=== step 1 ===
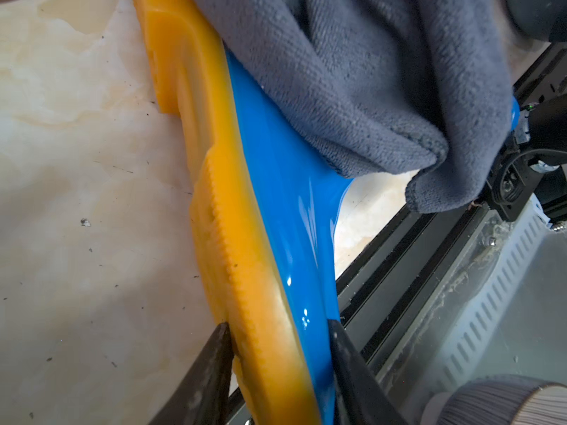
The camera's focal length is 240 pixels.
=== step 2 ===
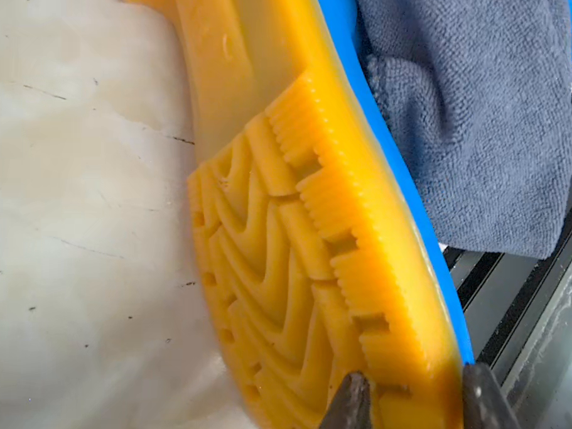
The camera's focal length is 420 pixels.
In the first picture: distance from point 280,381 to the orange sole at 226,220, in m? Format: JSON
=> {"result_m": 0.045}
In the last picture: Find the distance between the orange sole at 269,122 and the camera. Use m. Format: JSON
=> {"result_m": 0.097}
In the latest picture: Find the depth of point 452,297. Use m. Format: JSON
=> {"result_m": 0.094}
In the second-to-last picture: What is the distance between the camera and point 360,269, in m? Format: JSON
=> {"result_m": 0.179}
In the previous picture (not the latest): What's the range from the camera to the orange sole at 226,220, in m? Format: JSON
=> {"result_m": 0.069}
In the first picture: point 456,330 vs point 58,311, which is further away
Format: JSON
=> {"result": "point 456,330"}
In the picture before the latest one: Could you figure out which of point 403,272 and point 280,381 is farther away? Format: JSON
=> {"result": "point 403,272"}
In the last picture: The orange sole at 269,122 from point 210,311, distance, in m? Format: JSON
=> {"result_m": 0.076}
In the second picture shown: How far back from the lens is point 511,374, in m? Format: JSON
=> {"result_m": 0.193}
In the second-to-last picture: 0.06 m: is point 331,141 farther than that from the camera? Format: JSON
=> {"result": true}
